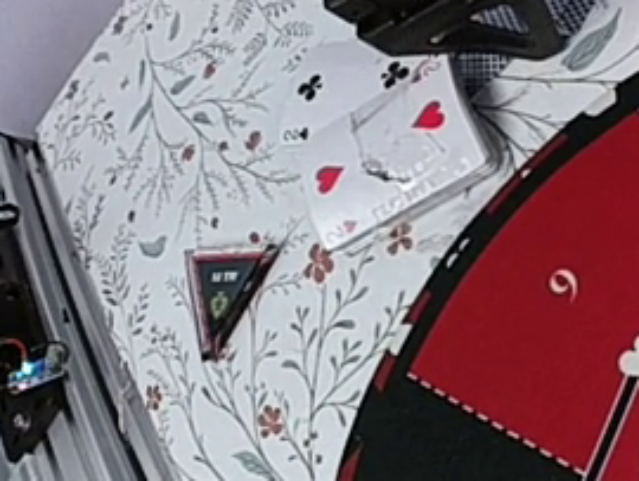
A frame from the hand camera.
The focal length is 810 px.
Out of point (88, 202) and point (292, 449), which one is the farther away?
Point (88, 202)
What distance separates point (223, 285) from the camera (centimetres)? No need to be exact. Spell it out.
Forty-one centimetres
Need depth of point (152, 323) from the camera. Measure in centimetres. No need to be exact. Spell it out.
Forty-five centimetres
